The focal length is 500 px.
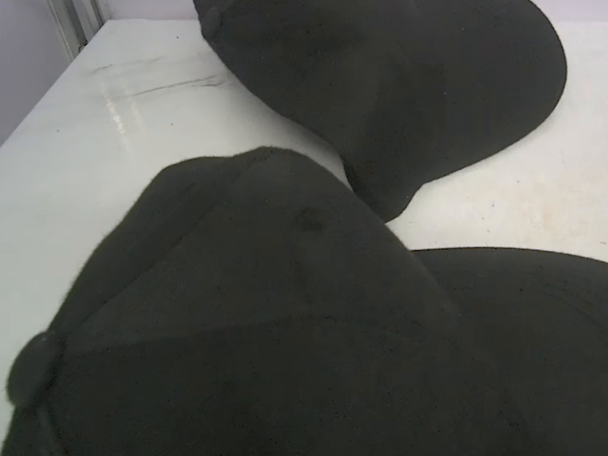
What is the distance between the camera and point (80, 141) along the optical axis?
32.0 cm

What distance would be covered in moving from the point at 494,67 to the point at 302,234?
235 millimetres

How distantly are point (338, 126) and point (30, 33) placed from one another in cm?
31.4

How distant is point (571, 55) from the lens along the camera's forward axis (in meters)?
0.33

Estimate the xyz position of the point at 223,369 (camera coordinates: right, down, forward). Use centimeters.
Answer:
(-1.7, 2.8, 10.5)

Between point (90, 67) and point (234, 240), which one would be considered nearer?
point (234, 240)

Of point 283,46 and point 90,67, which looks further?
point 90,67

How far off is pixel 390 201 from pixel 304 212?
117 mm

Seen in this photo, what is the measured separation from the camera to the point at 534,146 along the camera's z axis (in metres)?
0.27

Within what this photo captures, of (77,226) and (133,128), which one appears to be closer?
(77,226)

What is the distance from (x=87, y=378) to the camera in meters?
0.11

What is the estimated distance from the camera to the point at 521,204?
9.63 inches

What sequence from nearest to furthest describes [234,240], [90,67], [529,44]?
[234,240] < [529,44] < [90,67]

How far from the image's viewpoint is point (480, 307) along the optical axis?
0.19 m

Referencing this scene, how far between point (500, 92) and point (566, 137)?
0.05 meters

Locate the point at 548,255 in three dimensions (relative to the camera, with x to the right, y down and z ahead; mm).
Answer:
(103, 11, 207)

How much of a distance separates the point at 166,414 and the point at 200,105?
0.26m

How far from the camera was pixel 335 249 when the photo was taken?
0.400 ft

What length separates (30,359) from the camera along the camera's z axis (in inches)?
4.55

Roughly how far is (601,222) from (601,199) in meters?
0.01

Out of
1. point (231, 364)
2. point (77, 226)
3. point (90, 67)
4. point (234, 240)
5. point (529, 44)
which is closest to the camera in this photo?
point (231, 364)

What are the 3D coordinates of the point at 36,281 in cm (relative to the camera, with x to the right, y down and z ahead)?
(-12.8, 2.4, 24.5)

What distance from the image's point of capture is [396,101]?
0.23 m
